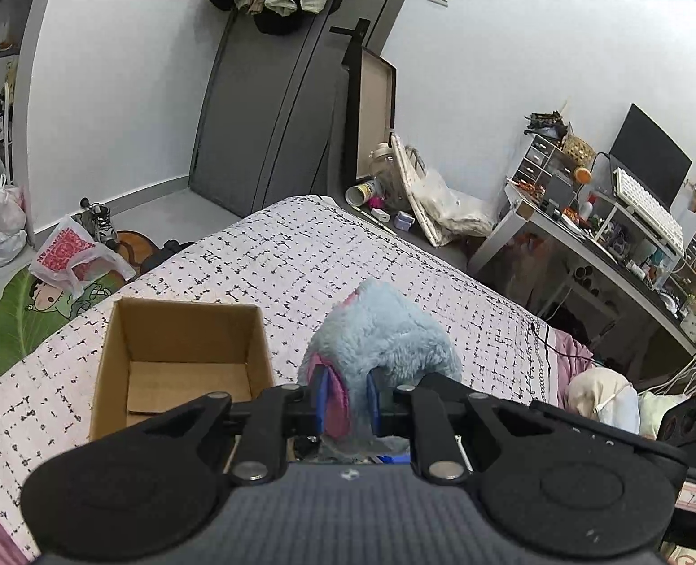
less depth (the open cardboard box seen at <181, 353> vs the patterned bedspread seen at <307, 262>)	the open cardboard box
the fluffy light-blue plush toy seen at <388, 334>/the spot at pixel <223, 157> farther from lens	the spot at pixel <223, 157>
closest to lens, the dark door seen at <262, 119> or the cluttered desk seen at <622, 228>	the cluttered desk
measured depth of the spot at pixel <128, 227>	1.19 meters
the spot at pixel <355, 427> distance from viewpoint	0.13 meters
the spot at pixel <317, 467> depth (from camera)	0.06 meters
measured distance the patterned bedspread seen at <307, 262> to the fluffy light-blue plush toy seen at <388, 334>	0.45 meters
